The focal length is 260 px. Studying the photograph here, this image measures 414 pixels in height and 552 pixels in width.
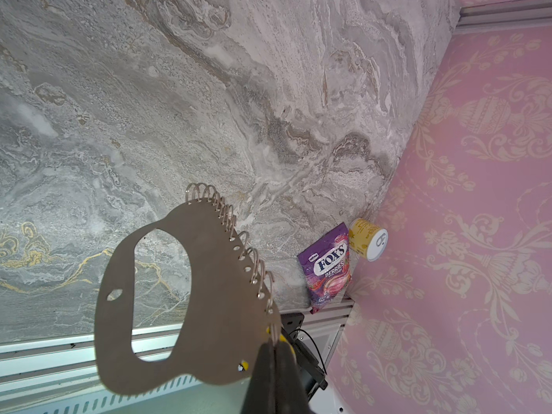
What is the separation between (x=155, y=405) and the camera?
43.6 centimetres

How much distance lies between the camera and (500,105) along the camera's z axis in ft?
1.89

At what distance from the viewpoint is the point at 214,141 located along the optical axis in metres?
0.35

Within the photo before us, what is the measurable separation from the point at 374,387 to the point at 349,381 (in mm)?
76

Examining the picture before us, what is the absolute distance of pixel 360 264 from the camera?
2.494ft

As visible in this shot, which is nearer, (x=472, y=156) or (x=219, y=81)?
(x=219, y=81)

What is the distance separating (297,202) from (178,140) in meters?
0.23

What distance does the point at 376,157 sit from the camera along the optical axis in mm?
583

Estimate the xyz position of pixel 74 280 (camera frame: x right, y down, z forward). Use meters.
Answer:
(-0.233, 0.079, 0.305)

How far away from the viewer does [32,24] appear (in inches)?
8.66

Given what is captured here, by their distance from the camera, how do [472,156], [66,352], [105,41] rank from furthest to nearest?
[472,156]
[66,352]
[105,41]

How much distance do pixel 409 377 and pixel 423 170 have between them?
18.59 inches

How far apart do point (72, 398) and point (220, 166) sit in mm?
345

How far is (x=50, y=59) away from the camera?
233 mm

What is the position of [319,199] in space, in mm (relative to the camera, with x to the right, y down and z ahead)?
(85, -13, 515)

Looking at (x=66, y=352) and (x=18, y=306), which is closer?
(x=18, y=306)

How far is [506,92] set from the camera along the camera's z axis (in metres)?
0.57
